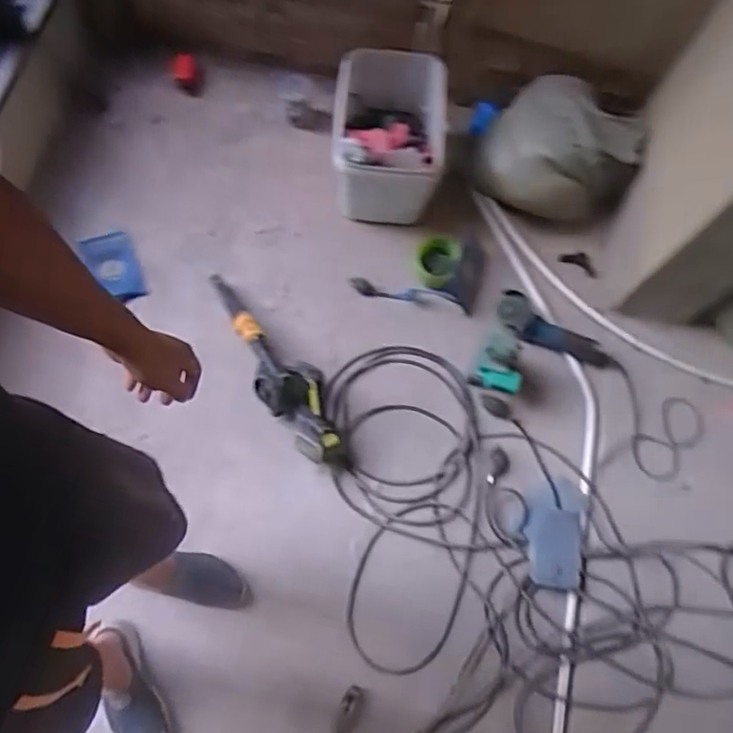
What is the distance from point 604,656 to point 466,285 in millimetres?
926

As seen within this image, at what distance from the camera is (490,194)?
1781 millimetres

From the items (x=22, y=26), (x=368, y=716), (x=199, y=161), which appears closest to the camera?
(x=368, y=716)

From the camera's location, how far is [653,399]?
1.560m

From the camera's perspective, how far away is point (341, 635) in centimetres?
136.8

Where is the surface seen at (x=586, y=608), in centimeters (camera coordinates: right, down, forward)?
(49.1, 53.9, 139.9)

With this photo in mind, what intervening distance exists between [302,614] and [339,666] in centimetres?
13.5

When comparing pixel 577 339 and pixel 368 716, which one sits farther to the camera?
pixel 577 339

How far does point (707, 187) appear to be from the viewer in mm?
1205

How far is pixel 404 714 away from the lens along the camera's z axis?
1.328m

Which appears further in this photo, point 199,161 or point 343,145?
point 199,161

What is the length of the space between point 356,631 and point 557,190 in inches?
47.00

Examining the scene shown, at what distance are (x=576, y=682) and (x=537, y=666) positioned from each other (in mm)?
88

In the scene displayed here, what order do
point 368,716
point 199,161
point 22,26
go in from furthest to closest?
point 199,161 → point 22,26 → point 368,716

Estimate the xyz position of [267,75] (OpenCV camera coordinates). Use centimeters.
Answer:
(-29.7, -87.7, 188.7)

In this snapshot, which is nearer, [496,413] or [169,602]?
[169,602]

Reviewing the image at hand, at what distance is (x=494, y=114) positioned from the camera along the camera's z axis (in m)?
1.761

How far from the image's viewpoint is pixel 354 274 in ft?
5.525

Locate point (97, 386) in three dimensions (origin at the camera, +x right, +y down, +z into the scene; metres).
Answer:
(-0.632, 0.048, 1.474)

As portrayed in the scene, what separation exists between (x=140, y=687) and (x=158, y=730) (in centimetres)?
9.3

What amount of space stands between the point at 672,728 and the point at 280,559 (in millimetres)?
910

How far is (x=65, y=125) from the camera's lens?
5.164 feet

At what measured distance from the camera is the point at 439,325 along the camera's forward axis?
1638 millimetres
